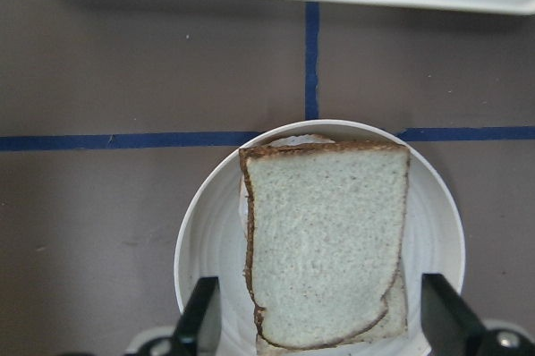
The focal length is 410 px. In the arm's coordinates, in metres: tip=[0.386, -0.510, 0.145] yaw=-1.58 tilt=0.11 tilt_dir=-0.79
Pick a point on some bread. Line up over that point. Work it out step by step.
Bread: at (322, 241)
Spot straight below the gripper: (296, 236)
Gap right in the picture ≈ 0.016 m
Gap up in the picture ≈ -0.005 m
Picture right, in the arm's axes = (cos(yaw), sin(yaw)) = (cos(-1.58), sin(-1.58)) = (-0.009, -1.000)
Picture up, in the arm's axes = (-sin(yaw), cos(yaw)) = (1.000, -0.009)
Move = gap right × picture right + gap up × picture up = 0.016 × (-0.009, -1.000) + (-0.005) × (1.000, -0.009) = (-0.005, -0.016) m
Goal = tip + move = (0.386, -0.510) + (-0.005, -0.016) = (0.381, -0.526) m
Distance to move = √((-0.005)² + (-0.016)²) = 0.017 m
Lined up already (within 0.02 m)? 0.017 < 0.02, so yes
